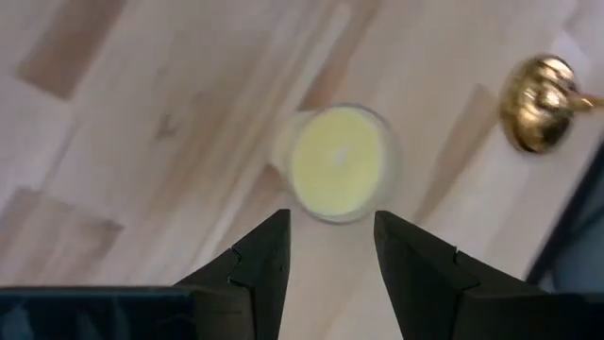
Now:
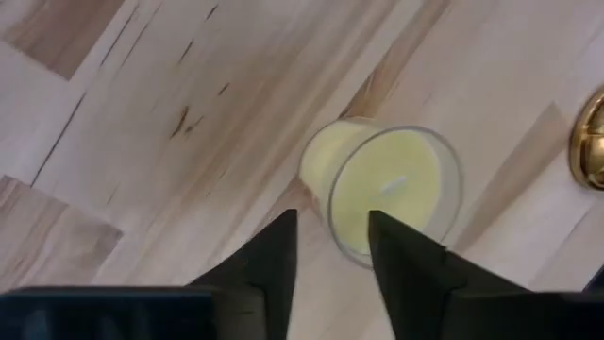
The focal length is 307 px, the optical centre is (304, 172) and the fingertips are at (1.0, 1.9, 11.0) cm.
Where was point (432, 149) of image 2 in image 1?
[369, 123]
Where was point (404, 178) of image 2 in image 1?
[348, 150]
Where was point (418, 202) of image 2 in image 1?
[365, 169]
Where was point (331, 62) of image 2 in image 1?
[285, 66]
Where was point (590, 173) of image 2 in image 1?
[524, 140]
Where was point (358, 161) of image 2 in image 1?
[307, 138]
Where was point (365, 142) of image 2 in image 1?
[310, 120]
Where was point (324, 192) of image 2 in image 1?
[284, 165]
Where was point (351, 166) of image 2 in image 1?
[302, 143]
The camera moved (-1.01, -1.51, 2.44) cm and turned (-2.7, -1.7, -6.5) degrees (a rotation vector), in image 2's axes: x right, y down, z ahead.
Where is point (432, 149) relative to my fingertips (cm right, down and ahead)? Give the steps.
Match in image 1: (369, 123)
Lens distortion: small
With the camera's turn undone = (369, 123) rotated by (2.7, 1.7, 6.5) degrees = (385, 116)
Disparity in x = 385 - 432 = -47 px
Pixels from centre = 385 - 304 = 81 px
Depth = (focal length · move right - pixels from centre · move ahead) / disparity = (307 · (-1.01) - 81 · 2.44) / (-47) = (-310.07 - 197.64) / (-47) = -507.71 / (-47) = 10.8 cm
Right of the camera = (x - centre x) · depth / focal length = (432 - 304) · 10.8 / 307 = 4.5 cm
Down from the camera = (y - centre y) · depth / focal length = (149 - 172) · 10.8 / 307 = -0.8 cm
Offset = (right, down, depth) - fingertips = (4.5, -0.8, 10.8) - (1.0, 1.9, 11.0) = (3.5, -2.7, -0.2) cm
Between the fingers? no
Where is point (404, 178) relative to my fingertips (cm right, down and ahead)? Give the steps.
Match in image 1: (348, 150)
Lens distortion: small
With the camera's turn undone = (348, 150) rotated by (2.7, 1.7, 6.5) degrees = (361, 141)
Disparity in x = 361 - 404 = -43 px
Pixels from centre = 361 - 304 = 57 px
Depth = (focal length · move right - pixels from centre · move ahead) / disparity = (307 · (-1.01) - 57 · 2.44) / (-43) = (-310.07 - 139.08) / (-43) = -449.15 / (-43) = 10.4 cm
Right of the camera = (x - centre x) · depth / focal length = (404 - 304) · 10.4 / 307 = 3.4 cm
Down from the camera = (y - centre y) · depth / focal length = (178 - 172) · 10.4 / 307 = 0.2 cm
Offset = (right, down, depth) - fingertips = (3.4, 0.2, 10.4) - (1.0, 1.9, 11.0) = (2.4, -1.7, -0.6) cm
Between the fingers? maybe
